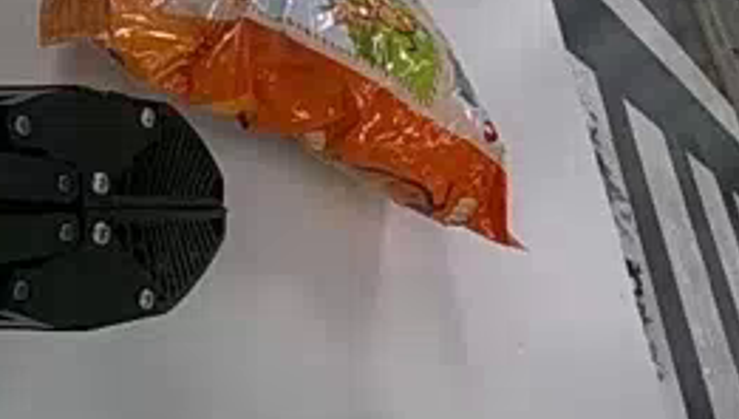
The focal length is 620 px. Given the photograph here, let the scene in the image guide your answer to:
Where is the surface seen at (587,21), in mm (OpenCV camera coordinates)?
(1246, -1077, 3410)

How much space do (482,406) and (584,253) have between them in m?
0.208

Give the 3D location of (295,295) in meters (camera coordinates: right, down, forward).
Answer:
(-0.033, 0.040, 0.286)

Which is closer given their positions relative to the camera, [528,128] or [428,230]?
[428,230]

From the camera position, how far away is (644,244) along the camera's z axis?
2.778m

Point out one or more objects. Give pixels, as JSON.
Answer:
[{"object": "bag", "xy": [329, 103]}]

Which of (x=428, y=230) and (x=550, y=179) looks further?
(x=550, y=179)

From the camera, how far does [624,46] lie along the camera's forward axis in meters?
3.804

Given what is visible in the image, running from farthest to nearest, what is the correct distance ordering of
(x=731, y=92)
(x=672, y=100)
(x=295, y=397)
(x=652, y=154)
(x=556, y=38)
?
(x=731, y=92) > (x=672, y=100) > (x=652, y=154) > (x=556, y=38) > (x=295, y=397)

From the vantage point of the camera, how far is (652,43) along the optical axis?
4.406 metres

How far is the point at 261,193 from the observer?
296 mm

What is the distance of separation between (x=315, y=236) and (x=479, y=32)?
0.969 ft

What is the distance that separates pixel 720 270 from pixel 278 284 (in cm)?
390.9

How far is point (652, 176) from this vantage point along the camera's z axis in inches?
127.72

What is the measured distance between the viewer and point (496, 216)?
0.944 feet

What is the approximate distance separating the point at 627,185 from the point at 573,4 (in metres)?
1.115

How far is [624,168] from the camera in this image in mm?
2966

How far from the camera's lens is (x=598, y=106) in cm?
301.1
